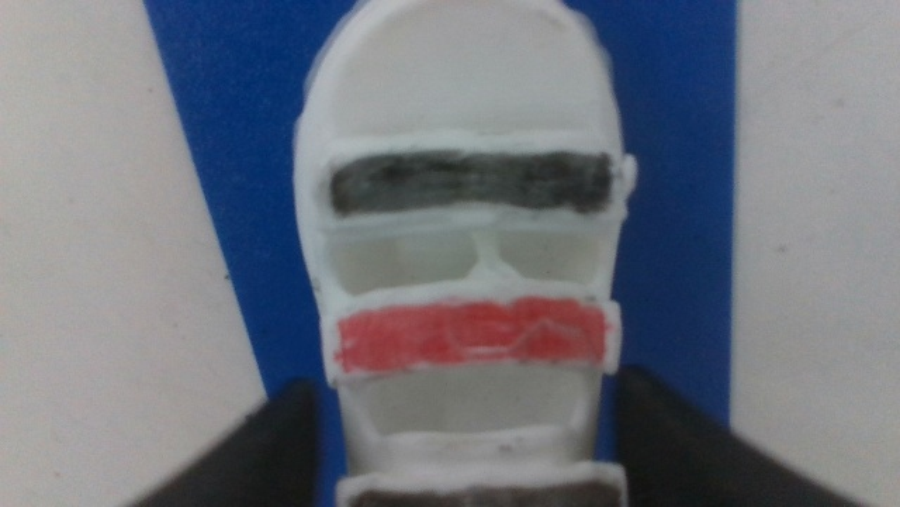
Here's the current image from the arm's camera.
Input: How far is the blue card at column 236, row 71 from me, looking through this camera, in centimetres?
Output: 11.8 cm.
